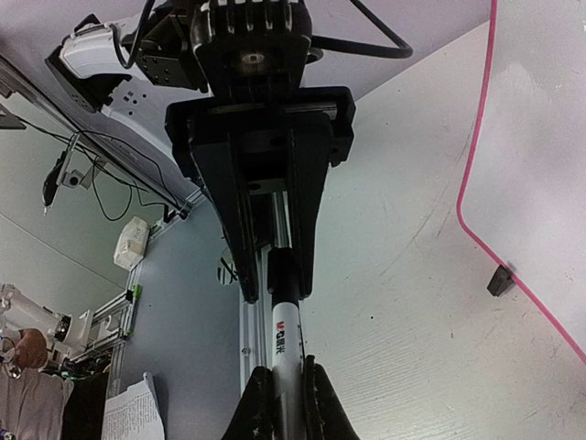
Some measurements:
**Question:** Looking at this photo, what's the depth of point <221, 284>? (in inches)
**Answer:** 22.4 inches

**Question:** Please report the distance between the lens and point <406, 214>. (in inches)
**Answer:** 15.8 inches

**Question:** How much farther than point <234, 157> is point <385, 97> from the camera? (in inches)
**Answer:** 17.1 inches

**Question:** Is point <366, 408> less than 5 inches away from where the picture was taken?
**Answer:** No

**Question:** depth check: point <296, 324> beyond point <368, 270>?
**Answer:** No

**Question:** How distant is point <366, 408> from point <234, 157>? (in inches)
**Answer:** 11.9 inches

